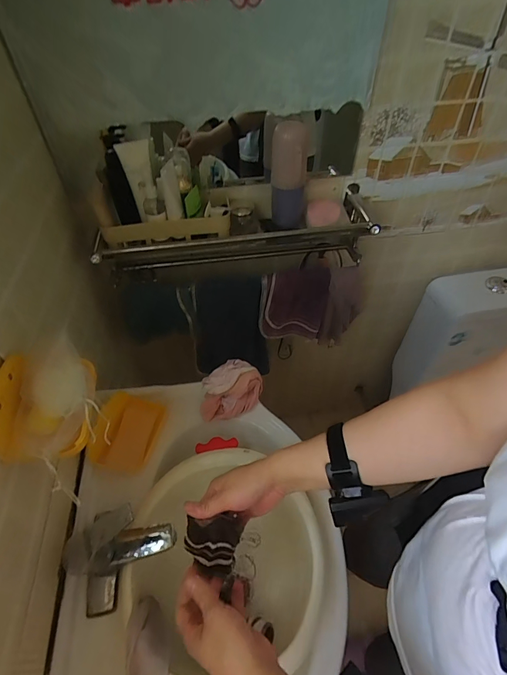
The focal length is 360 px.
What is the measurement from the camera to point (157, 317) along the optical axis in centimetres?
86.8

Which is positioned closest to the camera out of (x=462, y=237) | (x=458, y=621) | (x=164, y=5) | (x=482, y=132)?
(x=458, y=621)

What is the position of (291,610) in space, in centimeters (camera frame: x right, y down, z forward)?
(5.7, 40.5, 52.8)

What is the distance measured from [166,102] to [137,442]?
604 millimetres

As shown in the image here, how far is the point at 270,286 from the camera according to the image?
2.624 ft

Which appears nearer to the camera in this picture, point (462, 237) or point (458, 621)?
point (458, 621)

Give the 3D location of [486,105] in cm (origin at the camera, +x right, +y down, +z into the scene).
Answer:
(46.6, -46.5, 71.3)

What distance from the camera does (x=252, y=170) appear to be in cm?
134.8

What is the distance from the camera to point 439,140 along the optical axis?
0.745 m

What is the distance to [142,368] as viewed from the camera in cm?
105.0

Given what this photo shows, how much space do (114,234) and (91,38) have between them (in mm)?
299

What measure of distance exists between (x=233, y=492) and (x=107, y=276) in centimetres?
56.8

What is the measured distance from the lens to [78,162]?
27.18 inches

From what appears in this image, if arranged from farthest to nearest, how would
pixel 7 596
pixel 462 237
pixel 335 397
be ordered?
1. pixel 335 397
2. pixel 462 237
3. pixel 7 596

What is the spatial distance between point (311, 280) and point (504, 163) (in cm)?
50.8

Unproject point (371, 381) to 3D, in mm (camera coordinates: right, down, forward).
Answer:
(453, 170, 1364)

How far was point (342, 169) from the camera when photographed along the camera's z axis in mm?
885

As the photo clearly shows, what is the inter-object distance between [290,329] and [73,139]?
59.9 cm

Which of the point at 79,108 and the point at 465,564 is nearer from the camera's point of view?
the point at 465,564

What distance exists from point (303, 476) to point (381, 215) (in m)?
0.675

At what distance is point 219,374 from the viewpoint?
655 mm

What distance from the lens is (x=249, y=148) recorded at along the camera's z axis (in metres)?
1.274

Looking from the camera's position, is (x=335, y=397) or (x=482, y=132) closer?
(x=482, y=132)
